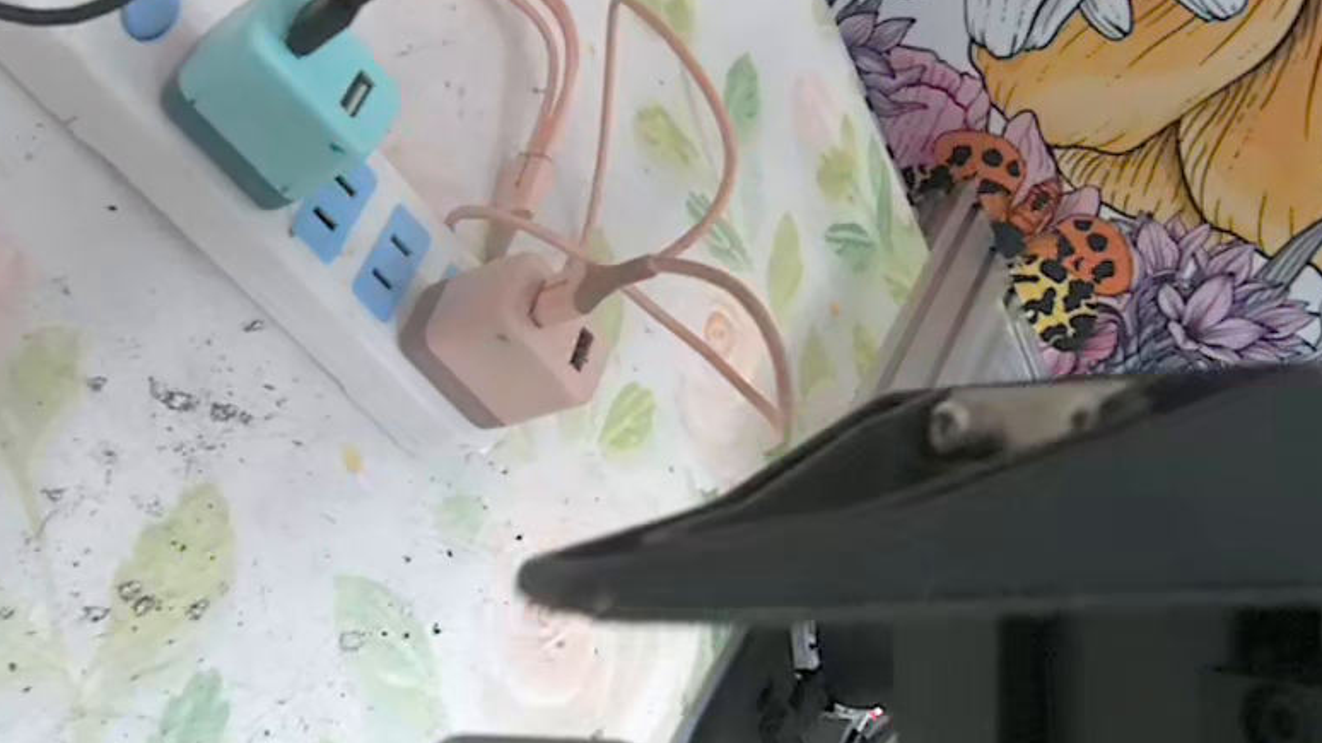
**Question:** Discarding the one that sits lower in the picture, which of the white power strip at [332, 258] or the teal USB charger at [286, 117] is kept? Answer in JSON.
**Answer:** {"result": "the teal USB charger"}

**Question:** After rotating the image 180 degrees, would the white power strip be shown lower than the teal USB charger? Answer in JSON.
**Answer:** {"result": "no"}

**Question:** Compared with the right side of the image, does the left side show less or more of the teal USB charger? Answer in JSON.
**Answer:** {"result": "more"}

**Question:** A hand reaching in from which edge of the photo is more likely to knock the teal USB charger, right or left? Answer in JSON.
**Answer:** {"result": "left"}

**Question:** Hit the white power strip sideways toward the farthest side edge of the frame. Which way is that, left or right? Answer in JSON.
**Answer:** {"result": "right"}

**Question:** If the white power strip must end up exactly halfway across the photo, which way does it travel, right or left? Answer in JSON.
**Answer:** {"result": "right"}

